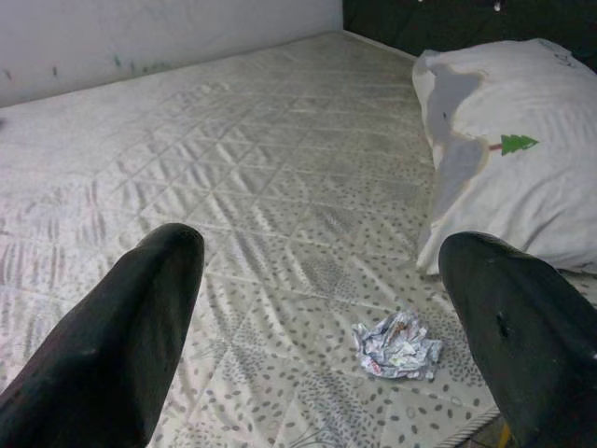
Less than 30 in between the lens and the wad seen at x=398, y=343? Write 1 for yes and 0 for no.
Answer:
1
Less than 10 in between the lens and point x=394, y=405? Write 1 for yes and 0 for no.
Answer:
0
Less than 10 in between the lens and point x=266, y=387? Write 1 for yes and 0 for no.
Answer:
0
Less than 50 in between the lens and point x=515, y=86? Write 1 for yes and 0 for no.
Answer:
1
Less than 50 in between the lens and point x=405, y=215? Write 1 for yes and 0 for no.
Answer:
1
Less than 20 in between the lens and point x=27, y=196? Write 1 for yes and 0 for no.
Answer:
0
